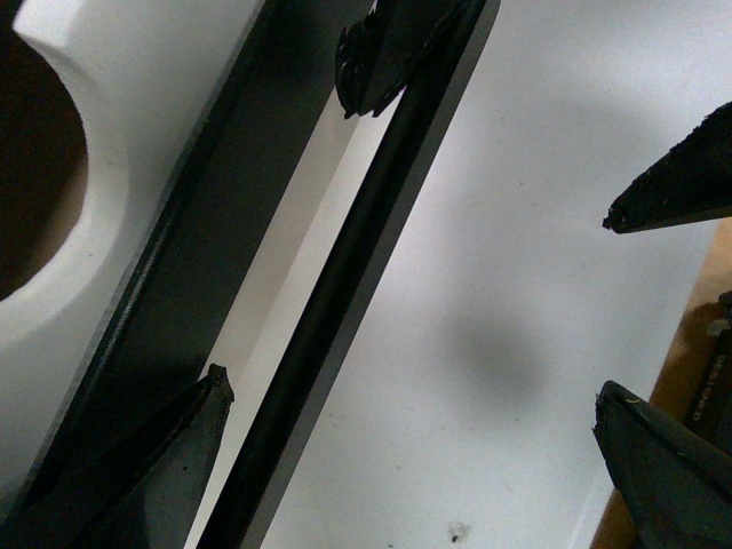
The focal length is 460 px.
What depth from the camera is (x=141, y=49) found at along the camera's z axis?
6.4 centimetres

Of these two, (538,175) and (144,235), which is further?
(538,175)

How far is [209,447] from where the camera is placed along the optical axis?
0.090 m

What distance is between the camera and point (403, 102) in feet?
0.301

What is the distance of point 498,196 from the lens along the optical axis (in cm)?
23.8

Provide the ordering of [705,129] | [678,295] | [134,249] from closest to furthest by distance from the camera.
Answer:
[134,249] < [705,129] < [678,295]

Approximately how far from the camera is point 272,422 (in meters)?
0.085

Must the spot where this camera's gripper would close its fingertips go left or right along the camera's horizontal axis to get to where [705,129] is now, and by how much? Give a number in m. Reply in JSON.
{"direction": "right", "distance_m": 0.075}

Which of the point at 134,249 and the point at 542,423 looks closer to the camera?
the point at 134,249

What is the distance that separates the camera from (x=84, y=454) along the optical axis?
0.256 feet

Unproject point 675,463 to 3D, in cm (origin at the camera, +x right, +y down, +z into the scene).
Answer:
(5.2, 3.1, 7.6)

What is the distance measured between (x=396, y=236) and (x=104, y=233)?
53 millimetres

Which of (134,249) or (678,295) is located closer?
(134,249)

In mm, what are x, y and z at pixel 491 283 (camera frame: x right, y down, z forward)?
(64, 1, 232)

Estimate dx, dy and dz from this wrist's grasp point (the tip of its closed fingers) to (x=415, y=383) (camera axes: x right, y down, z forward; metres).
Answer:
(0.017, 0.031, 0.131)

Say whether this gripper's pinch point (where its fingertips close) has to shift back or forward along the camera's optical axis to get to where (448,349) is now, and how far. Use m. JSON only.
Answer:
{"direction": "forward", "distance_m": 0.130}

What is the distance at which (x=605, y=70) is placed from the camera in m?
0.236

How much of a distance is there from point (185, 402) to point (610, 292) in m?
0.201

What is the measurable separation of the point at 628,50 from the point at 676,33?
0.023 metres

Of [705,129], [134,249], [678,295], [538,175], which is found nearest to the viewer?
[134,249]

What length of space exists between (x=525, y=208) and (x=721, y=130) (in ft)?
0.416

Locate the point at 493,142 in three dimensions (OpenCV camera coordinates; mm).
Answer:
(68, -74, 244)

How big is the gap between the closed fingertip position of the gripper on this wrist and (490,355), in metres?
0.137

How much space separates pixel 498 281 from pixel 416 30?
0.528 feet

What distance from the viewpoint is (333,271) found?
8.6 cm

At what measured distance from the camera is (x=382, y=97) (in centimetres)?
9.6

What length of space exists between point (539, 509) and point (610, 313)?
3.82 inches
